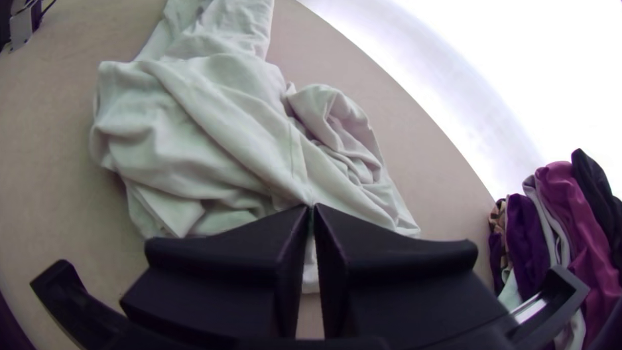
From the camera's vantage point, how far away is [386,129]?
28.1 cm

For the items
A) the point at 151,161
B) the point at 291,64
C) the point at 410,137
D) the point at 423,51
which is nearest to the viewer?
the point at 151,161

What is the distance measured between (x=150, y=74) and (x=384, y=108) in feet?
0.983

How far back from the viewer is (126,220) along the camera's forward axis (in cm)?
10.1

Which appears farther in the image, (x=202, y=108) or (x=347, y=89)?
(x=347, y=89)

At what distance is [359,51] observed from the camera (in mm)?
420

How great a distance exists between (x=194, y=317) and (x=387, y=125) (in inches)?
11.88

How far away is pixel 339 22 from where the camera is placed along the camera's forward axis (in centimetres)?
52.7

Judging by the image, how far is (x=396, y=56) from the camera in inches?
18.30

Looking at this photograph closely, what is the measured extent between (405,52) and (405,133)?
0.933 feet

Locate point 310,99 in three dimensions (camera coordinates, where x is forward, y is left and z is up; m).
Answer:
(0.147, 0.001, 0.050)

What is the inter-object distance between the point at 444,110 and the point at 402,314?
521mm

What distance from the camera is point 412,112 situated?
1.178 ft

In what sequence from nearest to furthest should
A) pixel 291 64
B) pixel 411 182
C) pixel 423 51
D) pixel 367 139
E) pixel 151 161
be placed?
pixel 151 161 < pixel 367 139 < pixel 411 182 < pixel 291 64 < pixel 423 51

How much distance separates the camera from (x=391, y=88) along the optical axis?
1.230 feet

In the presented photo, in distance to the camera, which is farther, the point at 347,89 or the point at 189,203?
the point at 347,89

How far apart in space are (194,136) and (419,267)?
0.349 feet

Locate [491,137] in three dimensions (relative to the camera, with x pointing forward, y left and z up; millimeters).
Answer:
(378, -395, 68)

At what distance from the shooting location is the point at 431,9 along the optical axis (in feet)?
1.163

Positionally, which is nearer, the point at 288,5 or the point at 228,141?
the point at 228,141

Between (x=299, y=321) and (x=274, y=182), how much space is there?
0.090 meters

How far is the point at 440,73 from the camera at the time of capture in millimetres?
410

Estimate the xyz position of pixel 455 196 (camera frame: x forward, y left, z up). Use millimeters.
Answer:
(277, -205, -36)
